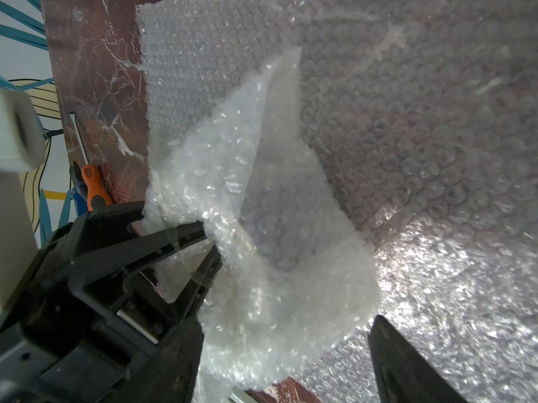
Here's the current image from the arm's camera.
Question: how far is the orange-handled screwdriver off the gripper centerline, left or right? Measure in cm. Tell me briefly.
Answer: Roughly 29.4 cm left for the orange-handled screwdriver.

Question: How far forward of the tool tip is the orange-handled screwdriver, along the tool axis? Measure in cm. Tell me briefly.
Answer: Approx. 25.5 cm.

